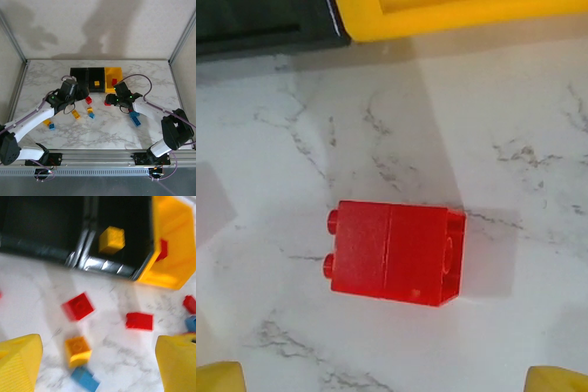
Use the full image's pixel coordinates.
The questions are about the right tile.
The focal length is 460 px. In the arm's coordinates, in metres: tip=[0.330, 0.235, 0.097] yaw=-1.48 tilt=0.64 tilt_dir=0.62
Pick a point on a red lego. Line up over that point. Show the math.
Red lego: pixel (397, 251)
Going straight down, the gripper lands at: (466, 331)
Offset right in the image ≈ -0.016 m
Offset up in the image ≈ 0.029 m
Image right, in the arm's axes = (cos(yaw), sin(yaw)) = (cos(-1.48), sin(-1.48)) = (0.091, -0.996)
Image up, in the arm's axes = (-sin(yaw), cos(yaw)) = (0.996, 0.091)
Move = offset right × image right + offset up × image up = -0.016 × (0.091, -0.996) + 0.029 × (0.996, 0.091) = (0.027, 0.019) m
Target = tip + move = (0.330, 0.235) + (0.027, 0.019) = (0.357, 0.254) m
Distance to move = √(0.027² + 0.019²) = 0.033 m
Lined up to begin with (within 0.02 m)? 0.033 ≥ 0.02, so no
